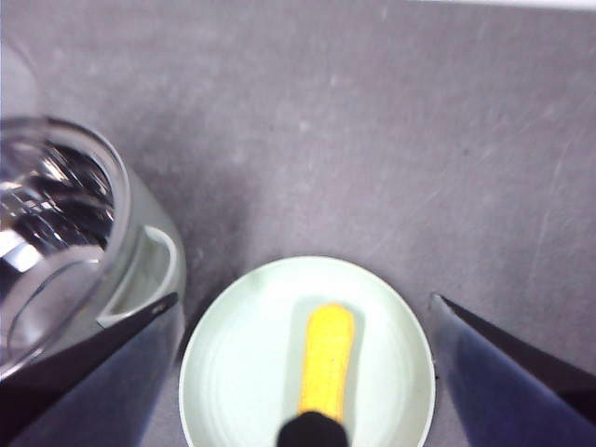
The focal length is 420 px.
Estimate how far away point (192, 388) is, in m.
0.342
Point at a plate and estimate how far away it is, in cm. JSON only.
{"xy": [240, 372], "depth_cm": 35.6}
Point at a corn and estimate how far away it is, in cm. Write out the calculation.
Pixel: (330, 331)
Endpoints: (319, 411), (334, 303)
Size in pixels = √((334 - 319)² + (411 - 303)²) = 109 px
Actual size ≈ 8.2 cm
Distance from the camera = focal length · actual size / size in pixels = 420 · 8.2 / 109 = 31.6 cm
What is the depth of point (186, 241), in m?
0.438
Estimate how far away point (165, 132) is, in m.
0.529
